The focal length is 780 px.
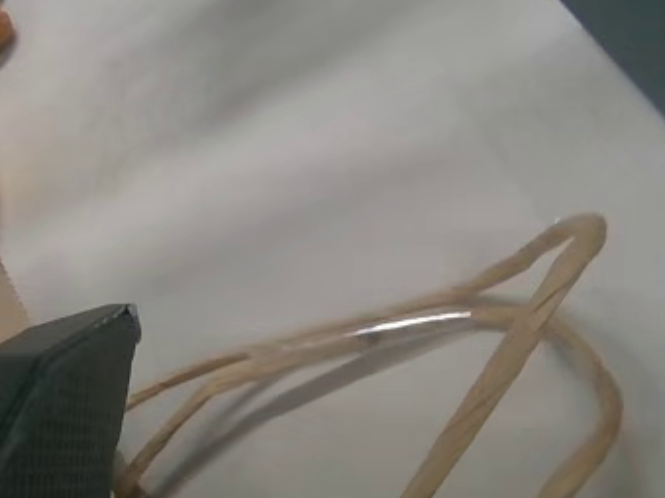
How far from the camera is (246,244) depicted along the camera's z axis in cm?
18.5

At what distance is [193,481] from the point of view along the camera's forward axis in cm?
15.6

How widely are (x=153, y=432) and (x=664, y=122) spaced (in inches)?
4.77

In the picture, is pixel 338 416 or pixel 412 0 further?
pixel 412 0

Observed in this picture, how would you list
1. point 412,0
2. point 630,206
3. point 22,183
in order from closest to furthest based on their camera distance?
1. point 630,206
2. point 412,0
3. point 22,183

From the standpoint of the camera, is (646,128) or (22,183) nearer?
(646,128)

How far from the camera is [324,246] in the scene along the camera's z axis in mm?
171

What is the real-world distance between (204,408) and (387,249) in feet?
0.17

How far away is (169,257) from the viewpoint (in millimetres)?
198

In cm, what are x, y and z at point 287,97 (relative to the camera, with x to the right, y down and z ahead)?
(-1.2, -4.0, 20.7)

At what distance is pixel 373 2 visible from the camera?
0.21 meters

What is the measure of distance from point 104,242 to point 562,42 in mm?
131

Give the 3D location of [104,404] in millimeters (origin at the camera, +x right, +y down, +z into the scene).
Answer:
(-26, 18, 88)

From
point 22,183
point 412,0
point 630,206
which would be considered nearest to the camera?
point 630,206

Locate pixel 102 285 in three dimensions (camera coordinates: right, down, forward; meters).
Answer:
(-0.062, 0.010, 0.208)

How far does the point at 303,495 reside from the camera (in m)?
0.14

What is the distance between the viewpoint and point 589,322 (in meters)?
0.13

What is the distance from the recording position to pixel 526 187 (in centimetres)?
15.1

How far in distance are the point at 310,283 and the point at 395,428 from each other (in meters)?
0.04

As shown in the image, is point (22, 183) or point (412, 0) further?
point (22, 183)

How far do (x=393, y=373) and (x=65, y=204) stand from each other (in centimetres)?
13.8

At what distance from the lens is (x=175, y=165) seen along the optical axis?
0.22 meters

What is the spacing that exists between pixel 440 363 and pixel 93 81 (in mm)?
181
